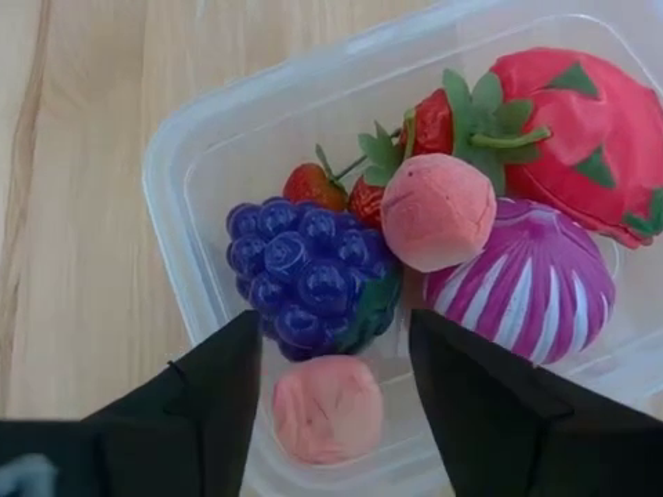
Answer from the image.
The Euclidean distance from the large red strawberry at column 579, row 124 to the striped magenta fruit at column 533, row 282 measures 5.1 centimetres.
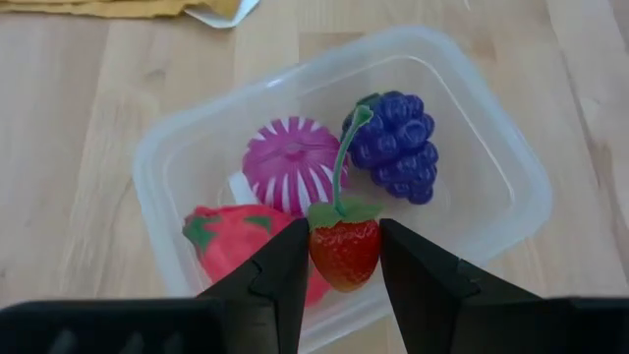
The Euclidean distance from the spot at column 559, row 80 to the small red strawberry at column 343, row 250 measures 22.5 centimetres.
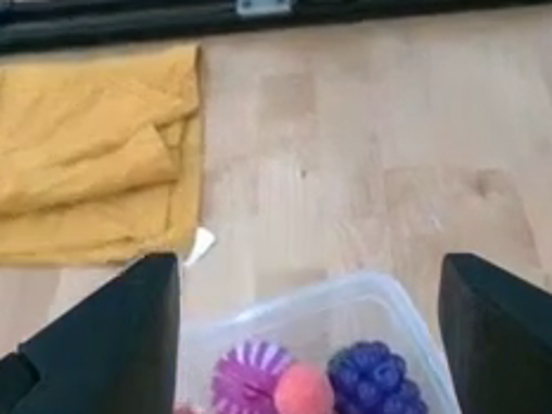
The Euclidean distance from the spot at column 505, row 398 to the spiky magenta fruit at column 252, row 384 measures 34.5 centimetres.
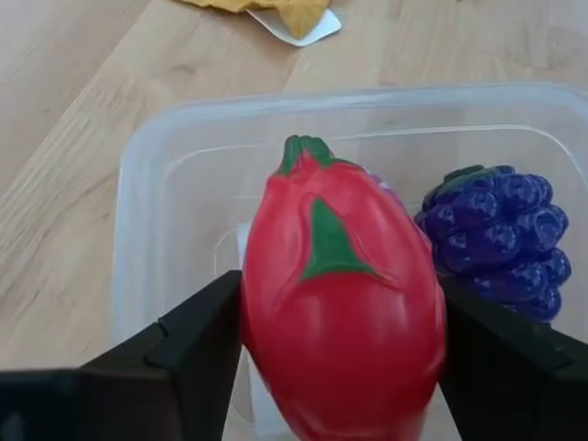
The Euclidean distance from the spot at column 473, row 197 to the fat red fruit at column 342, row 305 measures 7.2 centimetres.
